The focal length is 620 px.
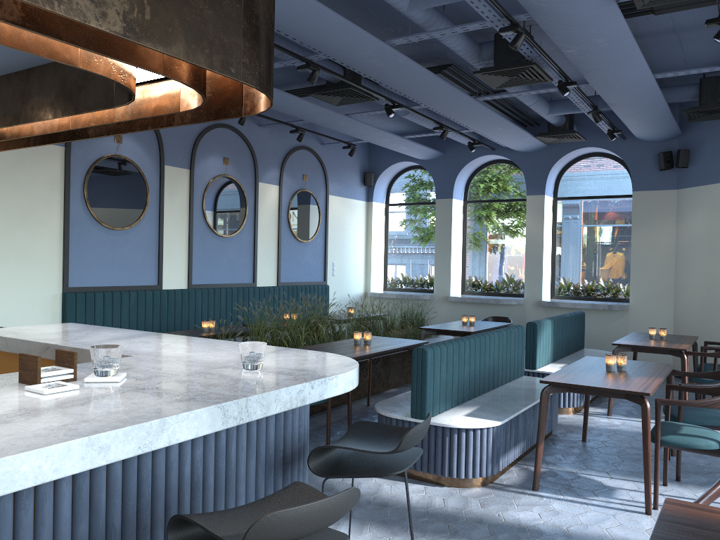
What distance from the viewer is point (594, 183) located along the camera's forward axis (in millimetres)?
10015

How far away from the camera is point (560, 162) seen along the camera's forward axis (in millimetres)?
9938

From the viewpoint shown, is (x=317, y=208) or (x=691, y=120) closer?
(x=691, y=120)

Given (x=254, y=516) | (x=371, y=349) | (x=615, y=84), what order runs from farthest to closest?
(x=615, y=84) → (x=371, y=349) → (x=254, y=516)

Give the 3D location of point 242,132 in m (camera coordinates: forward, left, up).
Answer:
(8.80, 1.66, 1.94)

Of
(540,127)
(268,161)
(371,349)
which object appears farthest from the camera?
(540,127)

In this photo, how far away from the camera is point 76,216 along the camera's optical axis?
668cm

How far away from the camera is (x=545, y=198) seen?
997cm

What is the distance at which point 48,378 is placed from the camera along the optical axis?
2066 millimetres

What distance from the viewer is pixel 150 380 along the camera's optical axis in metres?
2.20

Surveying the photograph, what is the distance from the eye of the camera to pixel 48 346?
3071 mm

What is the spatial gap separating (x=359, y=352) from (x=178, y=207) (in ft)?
12.1

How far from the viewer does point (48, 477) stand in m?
1.40

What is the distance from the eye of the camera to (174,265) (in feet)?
25.7

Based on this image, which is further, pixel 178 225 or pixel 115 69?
pixel 178 225

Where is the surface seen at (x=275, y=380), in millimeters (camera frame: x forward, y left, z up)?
(2232, 301, -396)

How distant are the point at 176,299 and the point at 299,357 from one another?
17.6 feet

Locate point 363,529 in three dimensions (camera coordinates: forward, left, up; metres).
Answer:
(3.57, -0.02, -1.49)

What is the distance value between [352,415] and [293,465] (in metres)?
3.78

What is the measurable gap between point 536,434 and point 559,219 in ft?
19.4

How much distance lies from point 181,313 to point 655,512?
5772 mm

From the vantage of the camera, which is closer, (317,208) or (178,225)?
(178,225)

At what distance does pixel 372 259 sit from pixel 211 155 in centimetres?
426
